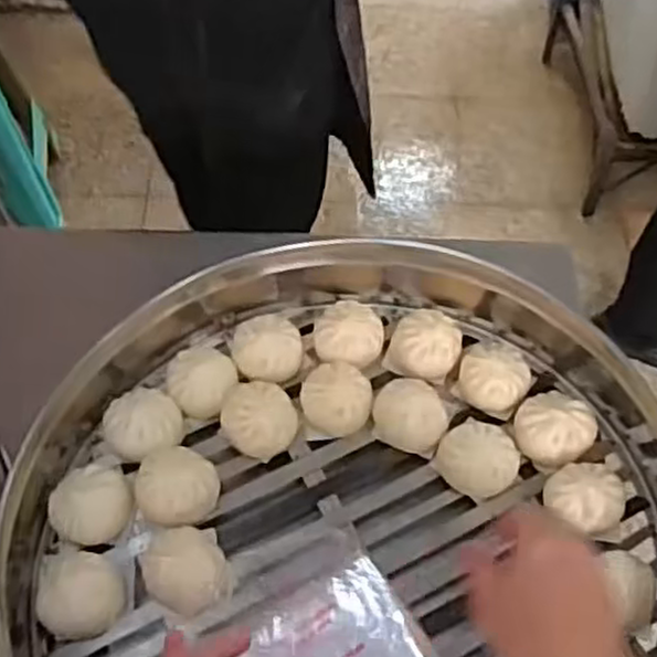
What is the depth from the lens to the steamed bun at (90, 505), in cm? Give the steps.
Edge pixels: (90, 463), (90, 549)
Real size across the line of sight ~ 7.1 cm
Size in the image = 549 - 463 = 86 px
Focal length ~ 820 px
Depth = focal length * real size / size in the image = 820 * 7.1 / 86 = 67.7 cm
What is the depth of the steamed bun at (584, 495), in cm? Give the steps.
Edge pixels: (541, 499), (627, 499)
Real size across the line of sight ~ 7.5 cm
Size in the image = 627 - 541 = 86 px
Depth = focal length * real size / size in the image = 820 * 7.5 / 86 = 71.5 cm
